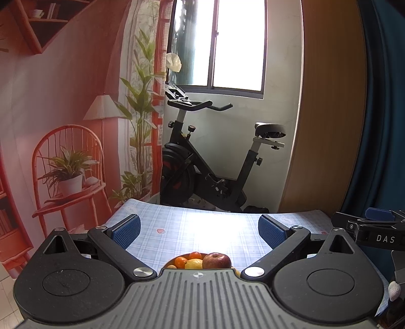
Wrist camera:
<question>For this image, determine the depth of the wooden panel at (329,113). Roughly is fine.</question>
<answer>65 centimetres</answer>
<question>For this image, determine the depth of the printed backdrop at (63,100). Roughly is fine.</question>
<answer>60 centimetres</answer>
<question>Would you say the spot at (283,53) or the spot at (323,238) is farther from the camera?</question>
<answer>the spot at (283,53)</answer>
<question>What's the range from the camera to the spot at (171,64)? Roughly is fine.</question>
<answer>141 centimetres</answer>
<question>How much greater is the camera distance to the spot at (222,48) than to the spot at (71,186)? Roughly is fine.</question>
<answer>79 centimetres</answer>
<question>How much distance separates the camera from the spot at (319,214)? Roughly is fine.</question>
<answer>73 centimetres</answer>
<question>Based on this photo, what's the distance between the printed backdrop at (63,100) and the wooden panel at (329,113)? Roughly is fine.</question>
<answer>113 centimetres</answer>
